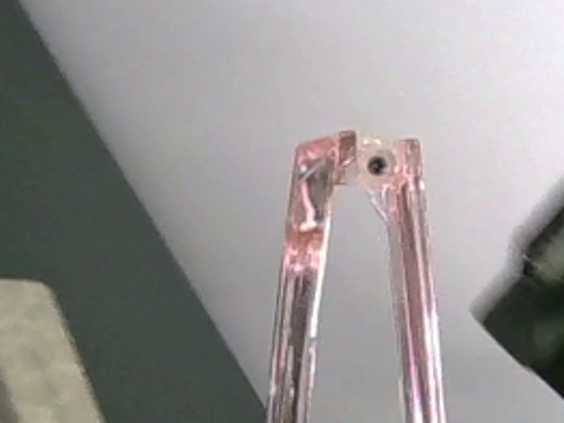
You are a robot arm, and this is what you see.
Query: Order the spot at pixel (530, 282) and the spot at pixel (282, 155) by distance to the camera: which is closest? Answer in a sentence.
Result: Of the spot at pixel (530, 282) and the spot at pixel (282, 155), the one in front from the camera's view is the spot at pixel (530, 282).
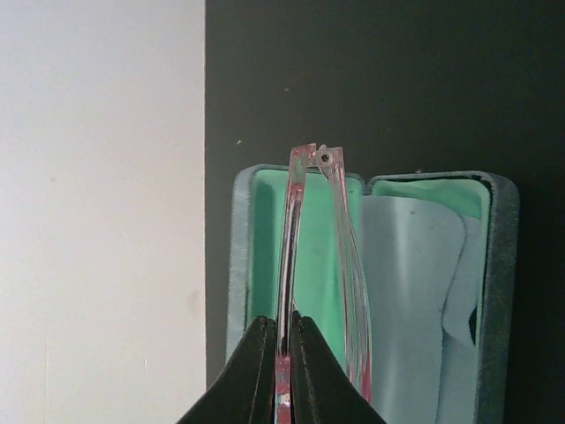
Query: Order the spot at pixel (282, 77) and the spot at pixel (51, 61) by distance to the camera: which is closest? Answer in a sentence.
Result: Of the spot at pixel (282, 77) and the spot at pixel (51, 61), the one in front from the camera's view is the spot at pixel (282, 77).
